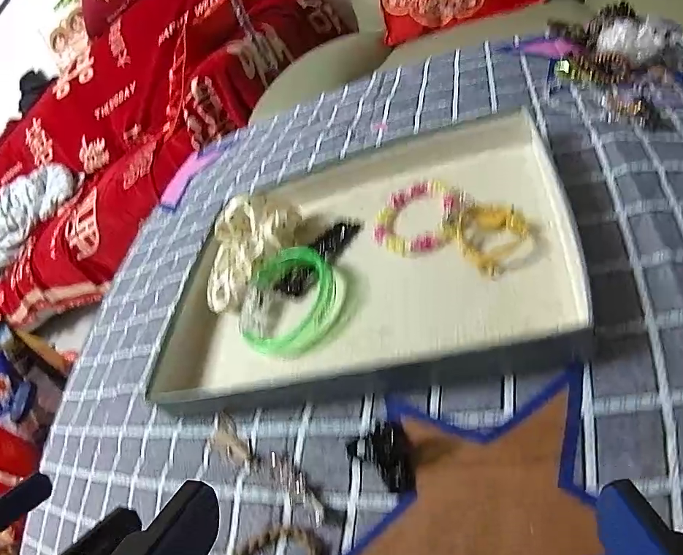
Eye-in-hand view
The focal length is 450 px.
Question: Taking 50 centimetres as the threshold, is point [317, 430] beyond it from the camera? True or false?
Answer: False

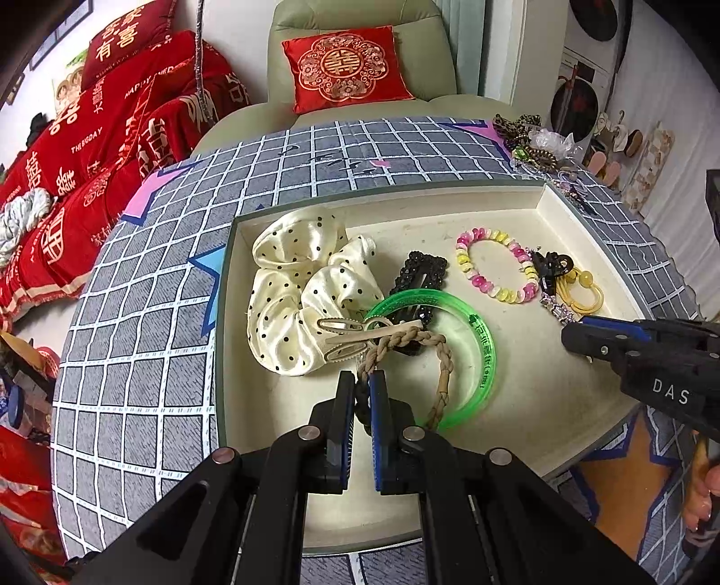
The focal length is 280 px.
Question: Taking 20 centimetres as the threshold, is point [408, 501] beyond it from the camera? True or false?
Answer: False

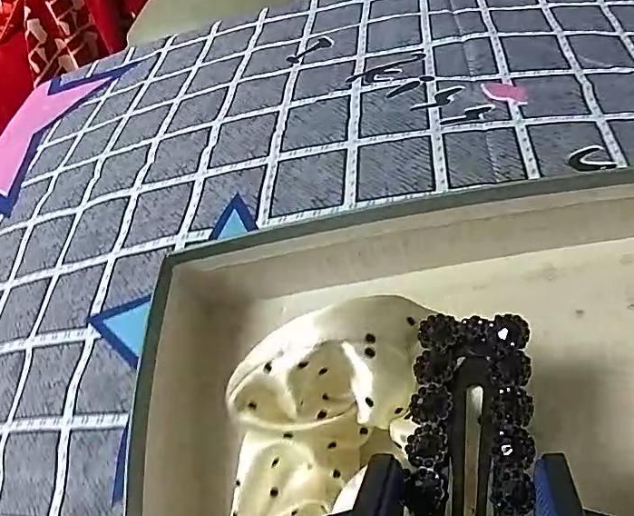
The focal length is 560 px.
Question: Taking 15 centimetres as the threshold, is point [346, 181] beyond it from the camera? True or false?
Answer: True

